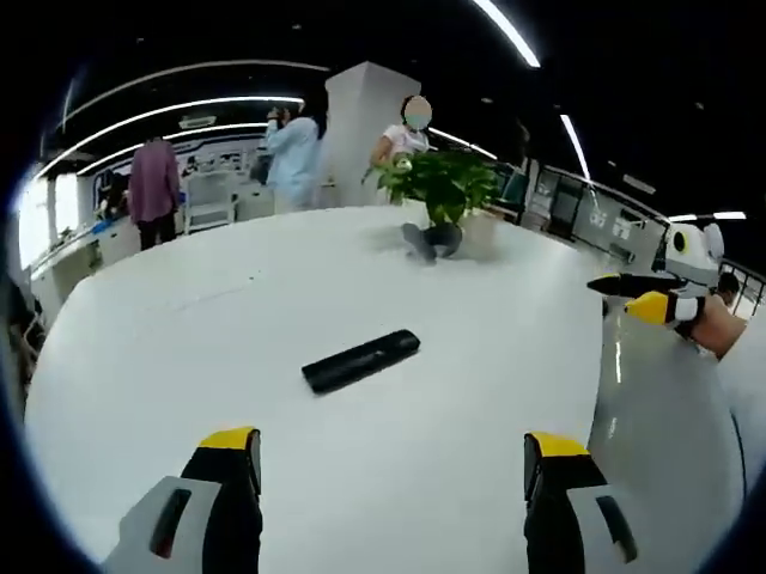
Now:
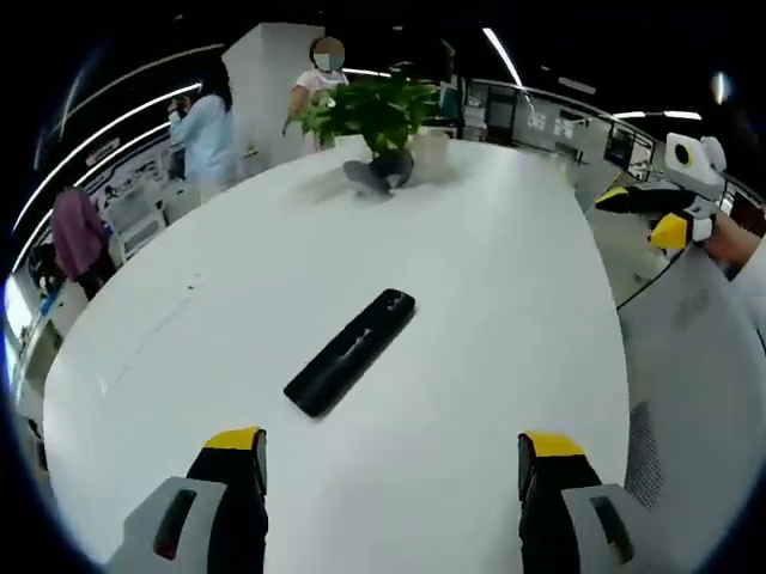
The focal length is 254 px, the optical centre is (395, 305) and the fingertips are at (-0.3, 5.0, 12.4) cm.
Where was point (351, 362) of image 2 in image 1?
[361, 367]
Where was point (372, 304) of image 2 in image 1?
[389, 335]
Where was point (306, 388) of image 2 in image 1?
[321, 372]
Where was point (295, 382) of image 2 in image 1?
[314, 365]
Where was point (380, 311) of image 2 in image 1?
[392, 342]
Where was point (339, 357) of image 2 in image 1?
[354, 360]
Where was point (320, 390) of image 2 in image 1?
[334, 376]
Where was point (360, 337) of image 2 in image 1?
[373, 354]
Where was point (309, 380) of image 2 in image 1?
[326, 368]
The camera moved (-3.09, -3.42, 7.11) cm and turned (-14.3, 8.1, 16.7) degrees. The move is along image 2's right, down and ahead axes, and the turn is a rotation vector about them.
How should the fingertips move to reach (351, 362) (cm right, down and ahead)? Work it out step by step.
Same point in image 1: (361, 367)
Lens distortion: small
Corrected for the turn = (361, 367) rotated by (14.3, -8.1, -16.7) degrees = (336, 316)
Disparity in y = 316 - 362 = -46 px
Pixels from centre = 316 - 305 = 11 px
Depth = (focal length × move down - pixels from centre × move ahead) / disparity = (254 × (-3.42) - 11 × 7.11) / (-46) = (-868.68 - 78.21) / (-46) = -946.89 / (-46) = 20.6 cm
Right of the camera ≈ -3.7 cm
Down from the camera ≈ 4.8 cm
From the fingertips = (right, down, depth) - fingertips = (-3.7, 4.8, 20.6) - (-0.3, 5.0, 12.4) = (-3.4, -0.2, 8.2) cm
Is that point where the fingertips would close? no
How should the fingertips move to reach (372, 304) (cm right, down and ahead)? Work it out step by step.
Same point in image 1: (389, 335)
Lens distortion: small
Corrected for the turn = (389, 335) rotated by (14.3, -8.1, -16.7) degrees = (353, 278)
Disparity in y = 278 - 304 = -26 px
Pixels from centre = 278 - 305 = -27 px
Depth = (focal length × move down - pixels from centre × move ahead) / disparity = (254 × (-3.42) - (-27) × 7.11) / (-26) = (-868.68 - (-191.97)) / (-26) = -676.71 / (-26) = 26.0 cm
Right of the camera = (x - centre x) × depth / focal length = (372 - 395) × 26.0 / 254 = -2.4 cm
Down from the camera = (y - centre y) × depth / focal length = (304 - 305) × 26.0 / 254 = -0.1 cm
From the fingertips = (right, down, depth) - fingertips = (-2.4, -0.1, 26.0) - (-0.3, 5.0, 12.4) = (-2.1, -5.1, 13.6) cm
Is that point where the fingertips would close? no
